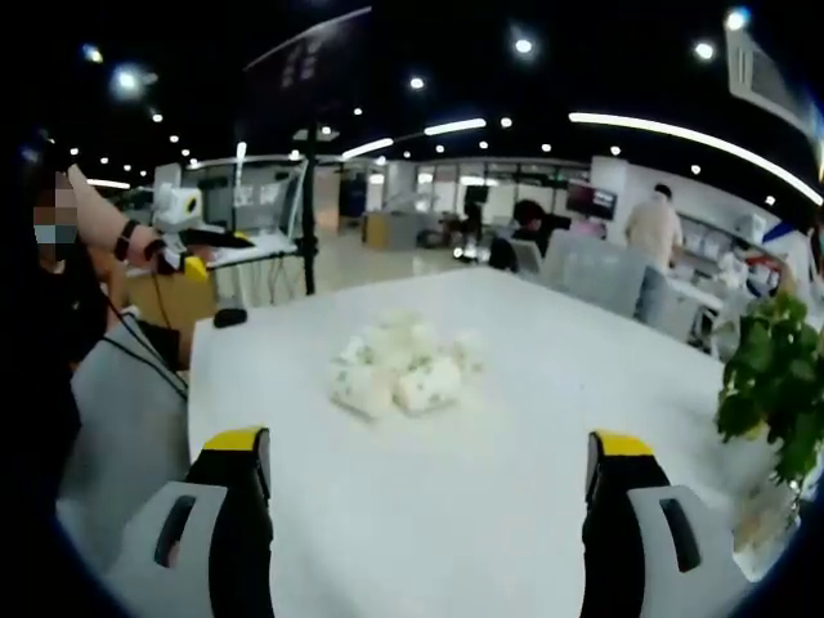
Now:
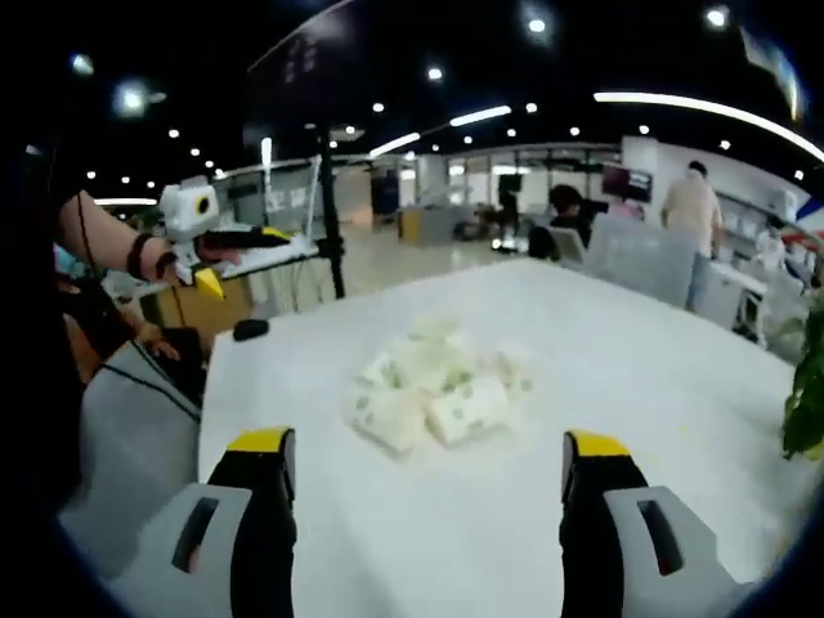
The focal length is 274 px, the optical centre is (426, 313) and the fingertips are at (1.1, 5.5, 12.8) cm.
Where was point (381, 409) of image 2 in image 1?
[357, 382]
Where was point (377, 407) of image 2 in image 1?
[354, 380]
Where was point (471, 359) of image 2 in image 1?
[433, 346]
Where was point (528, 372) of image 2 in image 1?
[479, 358]
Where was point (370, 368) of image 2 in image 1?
[345, 350]
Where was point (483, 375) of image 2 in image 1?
[441, 358]
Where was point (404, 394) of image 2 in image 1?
[377, 371]
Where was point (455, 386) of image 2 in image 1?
[417, 367]
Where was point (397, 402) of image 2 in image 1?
[370, 376]
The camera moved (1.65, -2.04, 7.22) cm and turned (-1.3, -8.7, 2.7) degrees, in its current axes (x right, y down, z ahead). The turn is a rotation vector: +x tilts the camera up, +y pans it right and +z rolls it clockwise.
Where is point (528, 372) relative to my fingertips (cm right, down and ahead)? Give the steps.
Match in image 1: (479, 358)
Lens distortion: too large to triangulate
Depth by eye ≈ 32.1 cm
Right of the camera ≈ 12.8 cm
Down from the camera ≈ 7.4 cm
From the fingertips = (right, down, depth) - fingertips = (12.8, 7.4, 32.1) - (1.1, 5.5, 12.8) = (11.7, 1.9, 19.3) cm
Between the fingers? no
